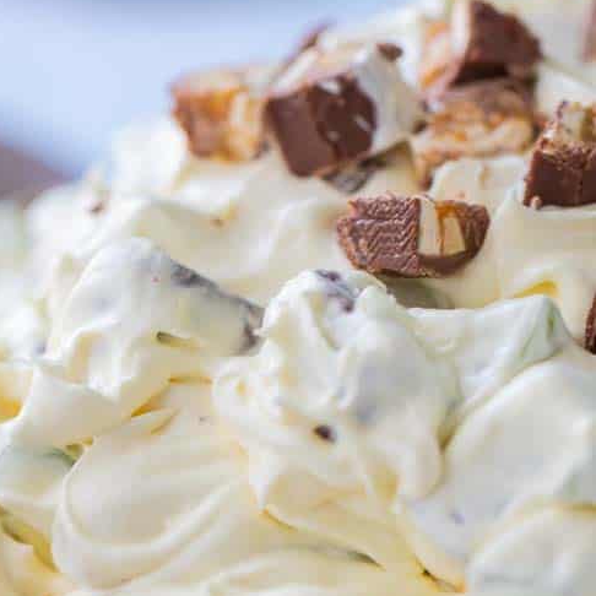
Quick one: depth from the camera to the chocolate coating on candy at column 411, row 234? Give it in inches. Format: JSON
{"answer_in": 11.4}
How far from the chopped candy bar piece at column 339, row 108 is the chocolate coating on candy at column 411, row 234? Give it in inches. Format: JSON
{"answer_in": 1.3}
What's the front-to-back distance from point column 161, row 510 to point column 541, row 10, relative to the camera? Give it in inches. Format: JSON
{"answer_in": 3.1}
